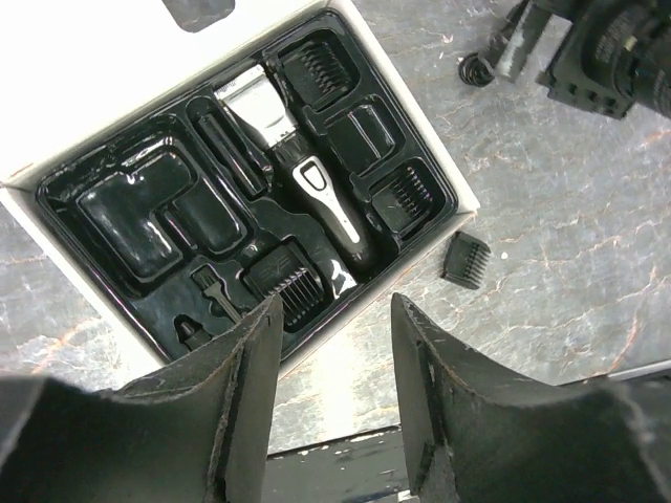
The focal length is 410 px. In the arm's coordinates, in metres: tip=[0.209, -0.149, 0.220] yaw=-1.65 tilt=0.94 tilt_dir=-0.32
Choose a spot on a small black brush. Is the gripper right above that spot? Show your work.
Small black brush: at (467, 259)
Spot straight below the gripper: (269, 284)
Gap right in the image ≈ 0.197 m
Gap up in the image ≈ 0.019 m
Image right, in the arm's axes = (cos(yaw), sin(yaw)) = (cos(-1.65), sin(-1.65)) = (-0.079, -0.997)
Image up, in the arm's axes = (-sin(yaw), cos(yaw)) = (0.997, -0.079)
Move = gap right × image right + gap up × image up = 0.197 × (-0.079, -0.997) + 0.019 × (0.997, -0.079) = (0.003, -0.198) m
Goal = tip + move = (0.209, -0.149) + (0.003, -0.198) = (0.212, -0.347) m
Distance to move = √(0.003² + (-0.198)²) = 0.198 m
Lined up (within 0.02 m)? 0.198 ≥ 0.02, so no
